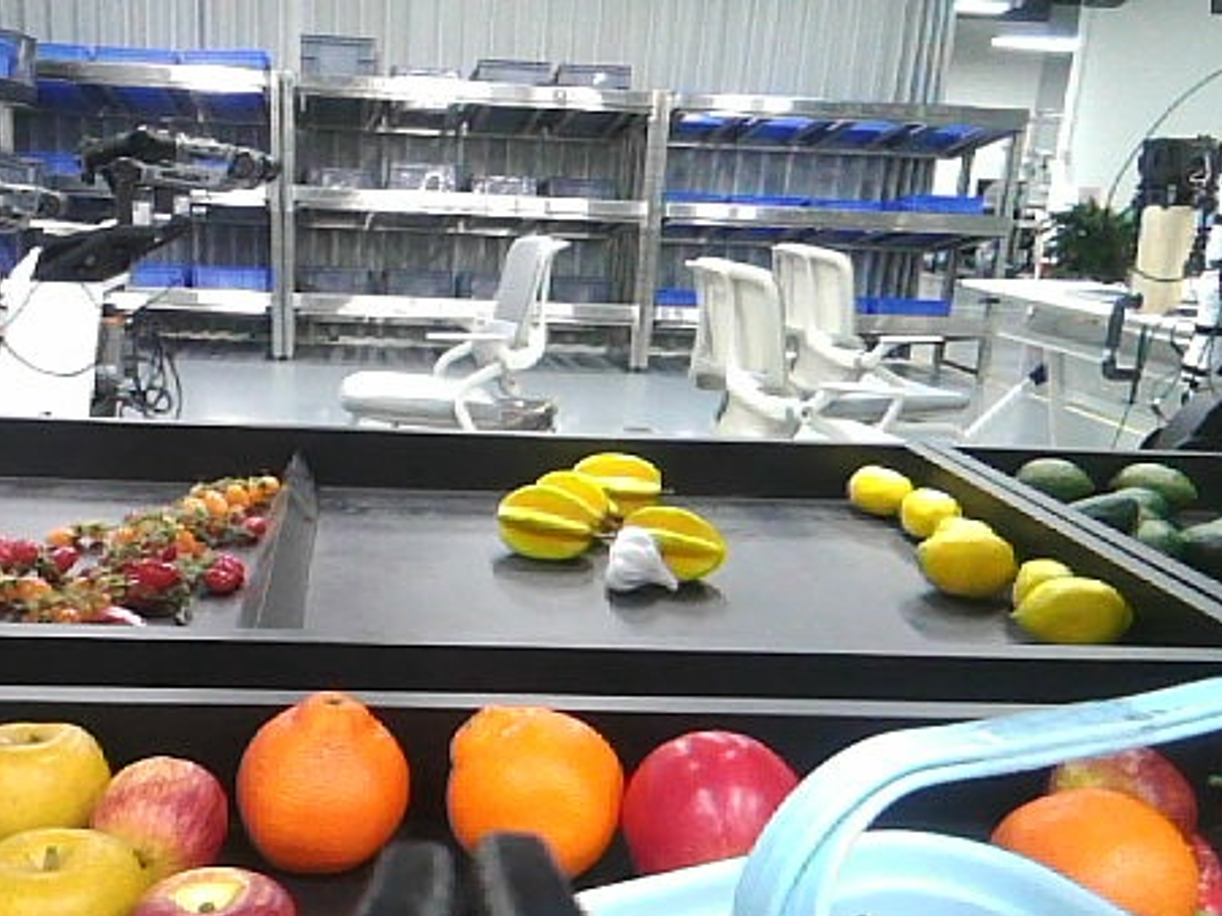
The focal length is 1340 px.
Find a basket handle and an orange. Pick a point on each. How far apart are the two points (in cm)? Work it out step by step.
Basket handle: at (784, 892), depth ~ 27.3 cm
Orange: at (321, 784), depth ~ 68.0 cm
Difference in the image plane ~ 14.0 cm
Depth difference = 68.0 - 27.3 = 40.7 cm
Total distance = sqrt(difference in the image plane**2 + depth difference**2) = sqrt(14.0**2 + 40.7**2) = 43.0 cm
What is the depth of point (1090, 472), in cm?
154.2
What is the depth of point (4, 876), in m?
0.57
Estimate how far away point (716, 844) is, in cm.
64.5
